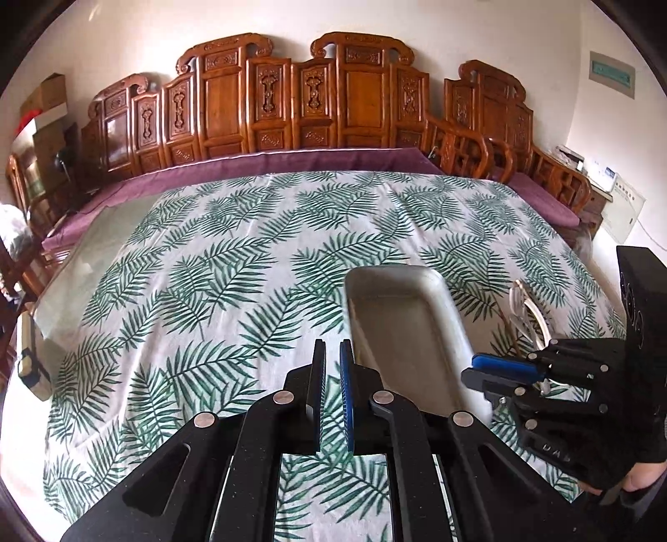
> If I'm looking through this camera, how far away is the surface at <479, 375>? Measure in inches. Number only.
5.8
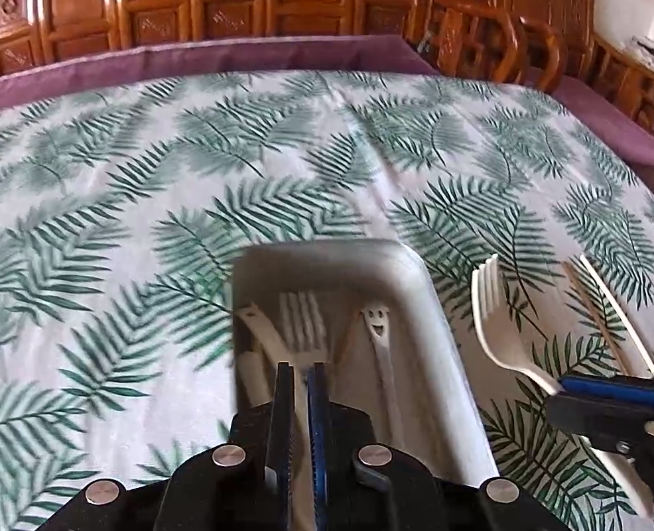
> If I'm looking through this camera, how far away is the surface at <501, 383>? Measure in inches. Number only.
10.3
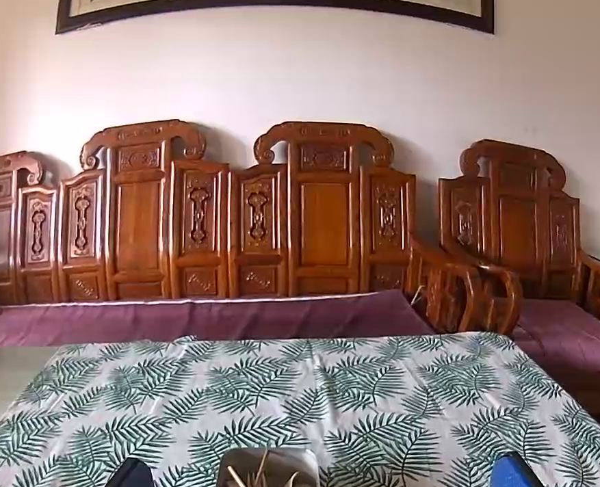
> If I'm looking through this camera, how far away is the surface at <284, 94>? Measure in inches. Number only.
61.4
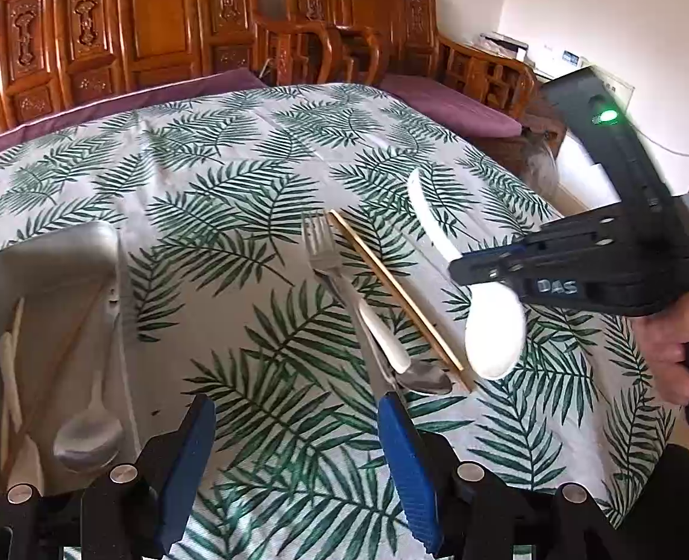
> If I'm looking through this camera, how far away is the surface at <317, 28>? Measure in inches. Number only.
28.5
